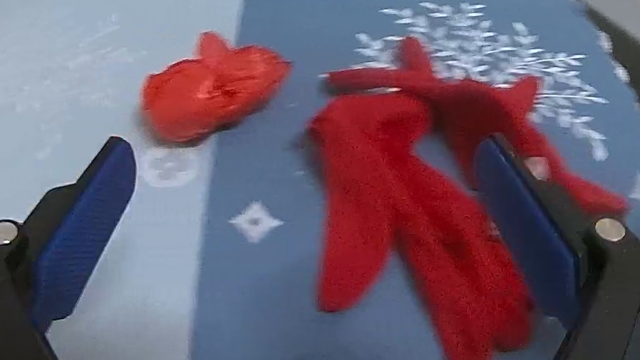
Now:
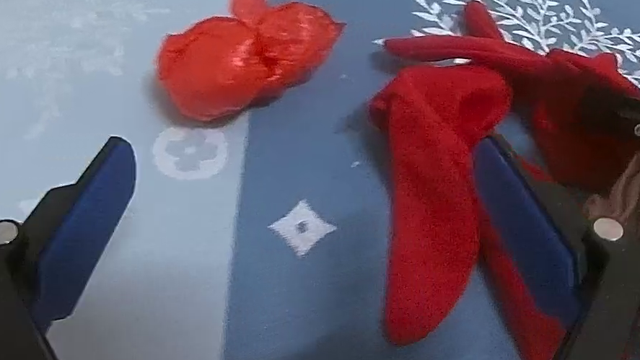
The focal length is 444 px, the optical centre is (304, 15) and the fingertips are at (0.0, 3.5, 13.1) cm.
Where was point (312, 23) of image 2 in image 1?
[264, 62]
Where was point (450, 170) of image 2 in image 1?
[372, 177]
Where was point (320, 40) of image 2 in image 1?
[271, 76]
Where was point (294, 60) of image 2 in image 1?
[249, 92]
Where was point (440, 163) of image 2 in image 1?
[364, 172]
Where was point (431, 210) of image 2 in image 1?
[356, 208]
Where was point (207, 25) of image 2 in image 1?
[180, 66]
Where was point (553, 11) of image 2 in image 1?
[488, 41]
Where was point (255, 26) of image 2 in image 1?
[217, 66]
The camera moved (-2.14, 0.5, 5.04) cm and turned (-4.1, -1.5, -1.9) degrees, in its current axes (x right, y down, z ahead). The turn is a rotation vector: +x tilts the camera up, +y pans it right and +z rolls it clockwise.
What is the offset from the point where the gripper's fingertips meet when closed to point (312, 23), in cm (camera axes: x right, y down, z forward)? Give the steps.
Match in image 1: (264, 62)
Lens distortion: small
Without the rotation = (264, 62) rotated by (4.1, 1.5, 1.9) degrees = (275, 29)
Parallax in x = 275 - 312 = -37 px
Pixels from centre = 275 - 304 = -29 px
Depth = (focal length × move right - pixels from centre × move ahead) / parallax = (444 × (-2.14) - (-29) × 5.04) / (-37) = (-950.16 - (-146.16)) / (-37) = -804 / (-37) = 21.7 cm
Right of the camera = (x - centre x) × depth / focal length = (312 - 304) × 21.7 / 444 = 0.4 cm
Down from the camera = (y - centre y) × depth / focal length = (23 - 15) × 21.7 / 444 = 0.4 cm
Offset = (right, down, depth) - fingertips = (0.4, 0.4, 21.7) - (0.0, 3.5, 13.1) = (0.4, -3.1, 8.6) cm
Would the fingertips close on that exact spot? no
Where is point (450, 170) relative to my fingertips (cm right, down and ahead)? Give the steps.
Match in image 1: (372, 177)
Lens distortion: too large to triangulate
Depth by eye ≈ 15.7 cm
Right of the camera ≈ 5.6 cm
Down from the camera ≈ 6.0 cm
Offset = (right, down, depth) - fingertips = (5.6, 6.0, 15.7) - (0.0, 3.5, 13.1) = (5.6, 2.5, 2.6) cm
Would the fingertips close on that exact spot? no
